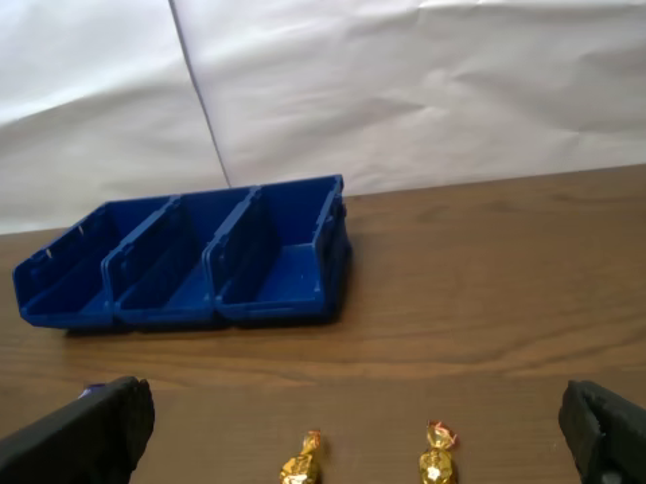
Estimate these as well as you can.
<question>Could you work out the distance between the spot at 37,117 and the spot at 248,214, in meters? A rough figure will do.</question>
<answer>approx. 0.40 m</answer>
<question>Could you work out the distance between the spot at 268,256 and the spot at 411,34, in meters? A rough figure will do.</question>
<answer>approx. 0.29 m</answer>
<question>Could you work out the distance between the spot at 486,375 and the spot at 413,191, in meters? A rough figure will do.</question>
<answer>approx. 0.34 m</answer>
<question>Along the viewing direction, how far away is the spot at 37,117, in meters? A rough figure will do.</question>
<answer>approx. 0.64 m</answer>
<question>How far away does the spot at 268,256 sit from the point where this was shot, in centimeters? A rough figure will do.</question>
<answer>approx. 48 cm</answer>
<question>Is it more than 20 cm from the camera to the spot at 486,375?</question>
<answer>yes</answer>
